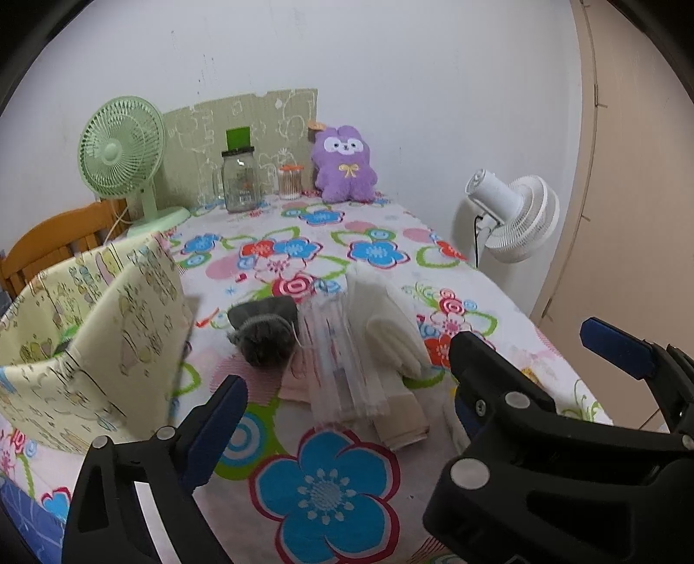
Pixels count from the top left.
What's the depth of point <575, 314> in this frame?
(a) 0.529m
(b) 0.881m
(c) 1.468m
b

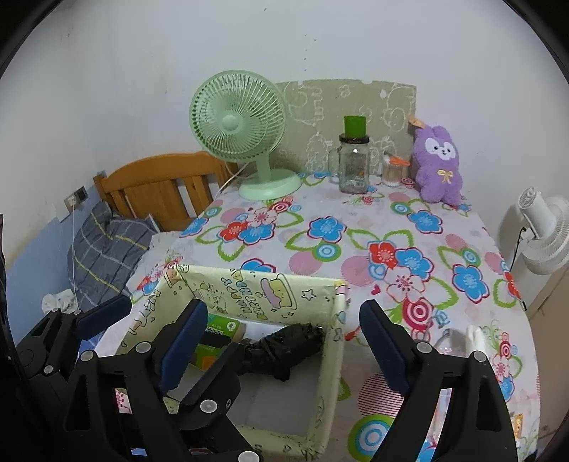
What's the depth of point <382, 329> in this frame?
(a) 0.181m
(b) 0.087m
b

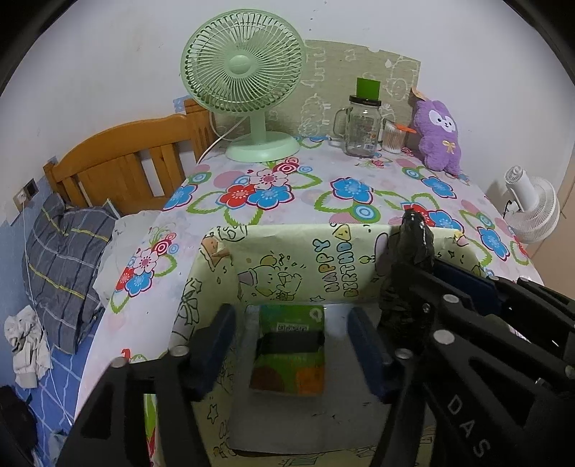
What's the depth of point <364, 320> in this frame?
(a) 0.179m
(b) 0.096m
b

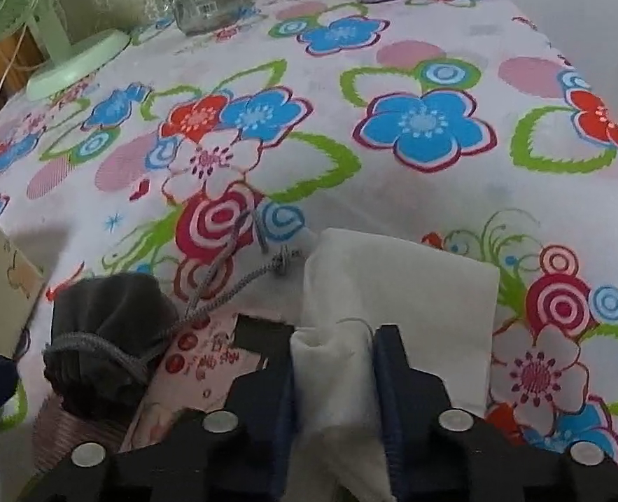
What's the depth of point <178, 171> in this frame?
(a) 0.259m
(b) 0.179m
a

